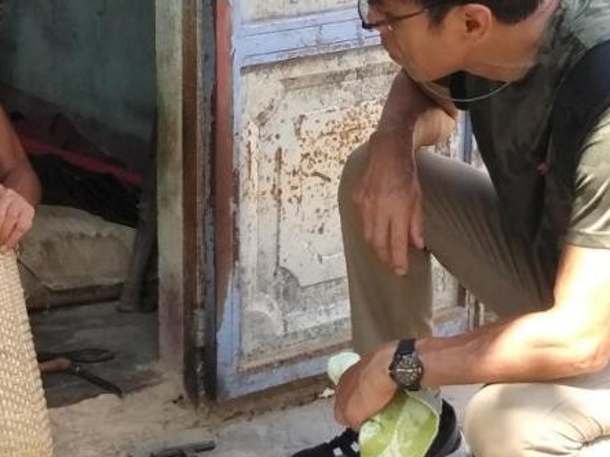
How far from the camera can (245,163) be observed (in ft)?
12.4

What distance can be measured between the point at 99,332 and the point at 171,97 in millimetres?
872

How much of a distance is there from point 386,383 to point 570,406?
34cm

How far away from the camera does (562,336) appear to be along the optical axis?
2.86m

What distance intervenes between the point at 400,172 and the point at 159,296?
984 mm

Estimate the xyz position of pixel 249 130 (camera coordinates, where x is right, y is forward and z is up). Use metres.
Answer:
(-0.13, 3.76, 0.22)

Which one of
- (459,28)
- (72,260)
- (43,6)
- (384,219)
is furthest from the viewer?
(43,6)

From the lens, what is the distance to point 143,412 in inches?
154

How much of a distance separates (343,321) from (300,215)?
0.33m

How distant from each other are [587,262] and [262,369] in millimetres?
1292

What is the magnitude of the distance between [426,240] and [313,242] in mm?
511

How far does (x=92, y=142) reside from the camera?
529cm

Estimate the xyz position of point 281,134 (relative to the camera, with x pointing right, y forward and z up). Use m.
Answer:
(-0.06, 3.83, 0.22)

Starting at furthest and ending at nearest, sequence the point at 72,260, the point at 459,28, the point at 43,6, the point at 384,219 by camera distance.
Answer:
the point at 43,6
the point at 72,260
the point at 384,219
the point at 459,28

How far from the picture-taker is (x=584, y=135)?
2.84m

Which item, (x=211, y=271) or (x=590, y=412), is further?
(x=211, y=271)

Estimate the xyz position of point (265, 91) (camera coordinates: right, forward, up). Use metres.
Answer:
(-0.09, 3.76, 0.31)

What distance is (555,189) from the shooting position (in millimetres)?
3045

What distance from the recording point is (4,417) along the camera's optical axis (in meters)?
3.20

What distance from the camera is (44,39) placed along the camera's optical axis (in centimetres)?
545

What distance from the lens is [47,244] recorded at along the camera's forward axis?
4.49 meters

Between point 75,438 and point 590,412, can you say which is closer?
point 590,412

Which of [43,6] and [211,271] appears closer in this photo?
[211,271]
